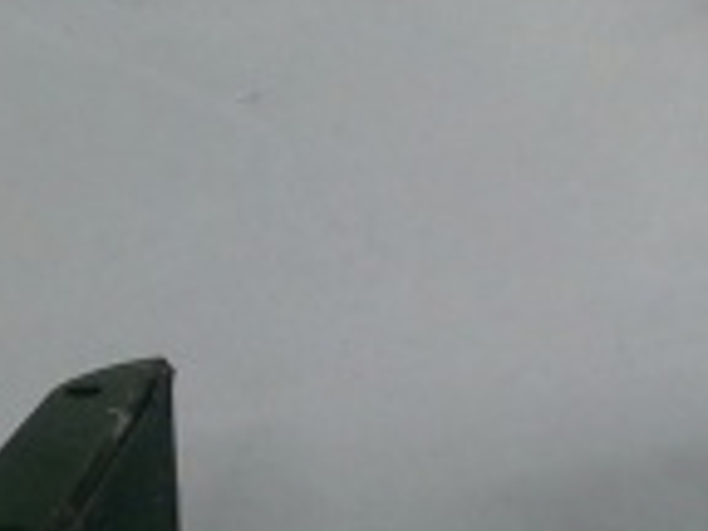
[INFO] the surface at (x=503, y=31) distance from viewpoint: 7 inches
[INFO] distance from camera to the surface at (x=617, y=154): 6 inches
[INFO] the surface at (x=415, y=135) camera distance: 7 inches
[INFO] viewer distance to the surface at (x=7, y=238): 6 inches
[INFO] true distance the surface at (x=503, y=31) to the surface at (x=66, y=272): 3 inches
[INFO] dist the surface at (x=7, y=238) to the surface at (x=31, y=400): 1 inch
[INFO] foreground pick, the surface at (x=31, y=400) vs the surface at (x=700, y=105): The surface at (x=31, y=400)
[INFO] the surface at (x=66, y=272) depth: 6 inches
